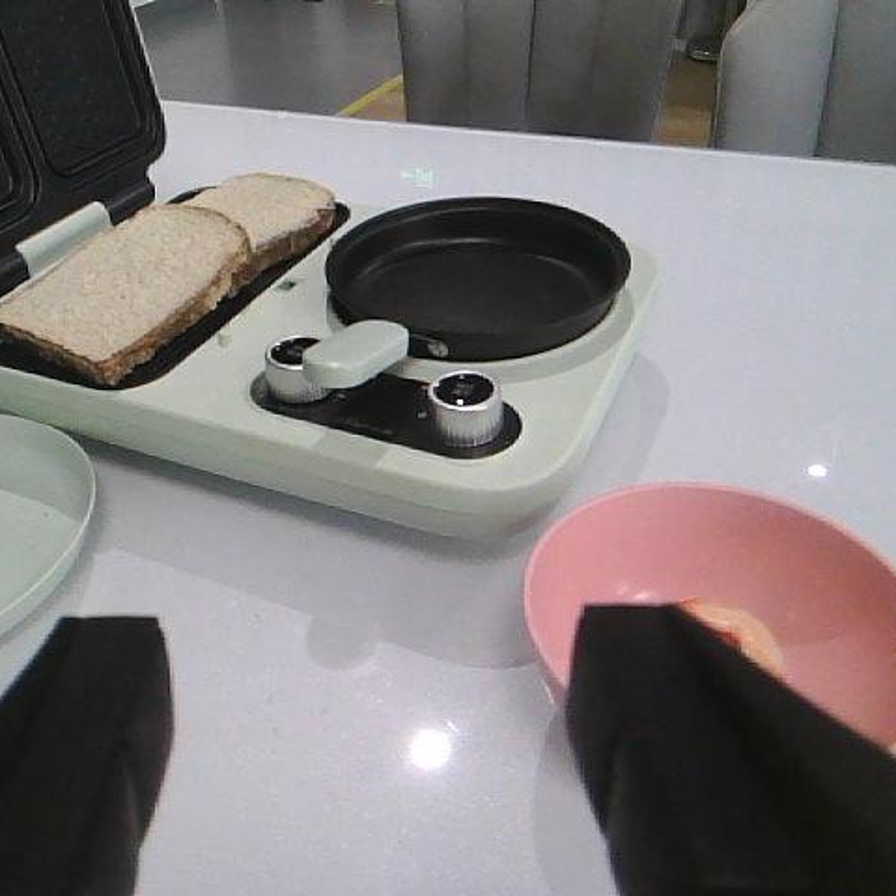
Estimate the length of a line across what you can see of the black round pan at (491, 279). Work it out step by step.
Physical size ≈ 15.7 cm
Edge pixels: (327, 279), (626, 279)
Size in pixels = 626 - 327 = 299 px
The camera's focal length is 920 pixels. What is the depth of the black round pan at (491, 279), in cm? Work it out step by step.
Distance = focal length * physical size / size in pixels = 920 * 15.7 / 299 = 48.3 cm
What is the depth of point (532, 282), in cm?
52.3
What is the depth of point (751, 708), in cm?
8.2
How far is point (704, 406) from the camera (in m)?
0.511
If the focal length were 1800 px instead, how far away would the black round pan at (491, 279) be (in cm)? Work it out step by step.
Distance = focal length * physical size / size in pixels = 1800 * 15.7 / 299 = 94.5 cm
